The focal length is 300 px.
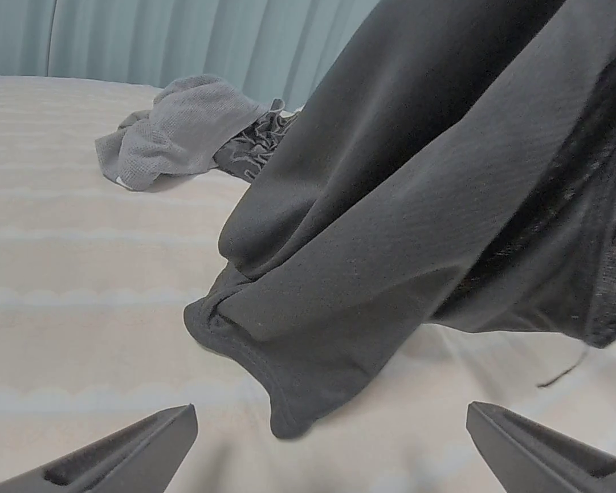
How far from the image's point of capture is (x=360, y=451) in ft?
0.456

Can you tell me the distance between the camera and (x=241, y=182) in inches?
16.25

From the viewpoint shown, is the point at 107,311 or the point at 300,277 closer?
the point at 300,277

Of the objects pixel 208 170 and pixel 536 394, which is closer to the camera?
pixel 536 394

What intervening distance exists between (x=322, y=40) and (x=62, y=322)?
1630 millimetres

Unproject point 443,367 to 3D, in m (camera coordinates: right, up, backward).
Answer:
(0.107, -0.096, -0.209)

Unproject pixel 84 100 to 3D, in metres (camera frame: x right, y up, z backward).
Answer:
(-0.571, 0.376, -0.613)

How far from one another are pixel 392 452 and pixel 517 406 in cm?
13.2

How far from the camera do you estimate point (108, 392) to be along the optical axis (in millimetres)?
130

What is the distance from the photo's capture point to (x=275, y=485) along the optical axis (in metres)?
0.115

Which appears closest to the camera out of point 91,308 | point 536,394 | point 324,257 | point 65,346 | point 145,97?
point 324,257

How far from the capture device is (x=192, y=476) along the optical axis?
0.109 meters

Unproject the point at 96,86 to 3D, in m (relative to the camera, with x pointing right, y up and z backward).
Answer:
(-0.704, 0.531, -0.800)

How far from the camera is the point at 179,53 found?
3.911ft

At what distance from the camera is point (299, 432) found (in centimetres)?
14.1

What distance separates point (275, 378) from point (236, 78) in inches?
58.78

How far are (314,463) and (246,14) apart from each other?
5.245ft

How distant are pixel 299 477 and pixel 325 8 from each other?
1714 millimetres

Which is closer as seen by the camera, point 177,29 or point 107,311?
point 107,311

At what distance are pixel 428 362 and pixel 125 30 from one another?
1.662 metres

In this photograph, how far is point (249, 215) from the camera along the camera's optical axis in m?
0.155

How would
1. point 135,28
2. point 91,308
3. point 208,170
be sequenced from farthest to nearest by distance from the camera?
point 135,28, point 208,170, point 91,308

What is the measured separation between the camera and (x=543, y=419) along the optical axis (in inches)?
6.96
